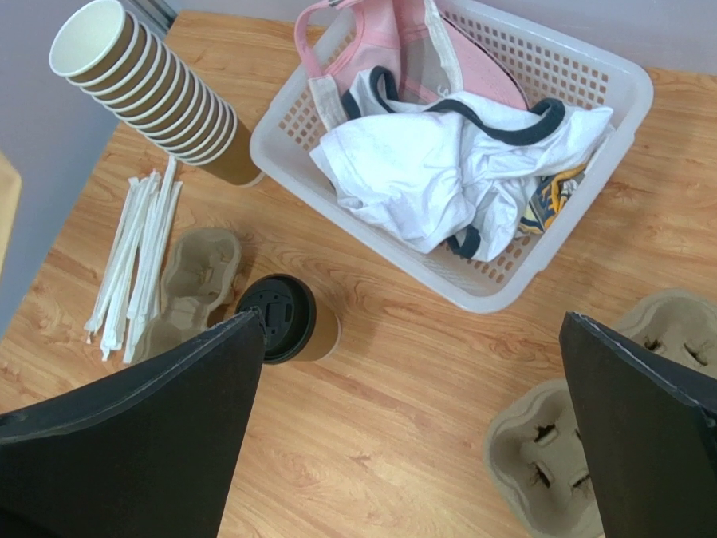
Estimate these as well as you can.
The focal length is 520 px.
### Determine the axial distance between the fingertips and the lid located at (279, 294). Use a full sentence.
The forward distance from the fingertips along the gripper's pointing direction to the lid located at (279, 294) is 21.0 centimeters.

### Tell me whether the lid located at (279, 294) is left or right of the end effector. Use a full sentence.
Measured against the claw, the lid located at (279, 294) lies left.

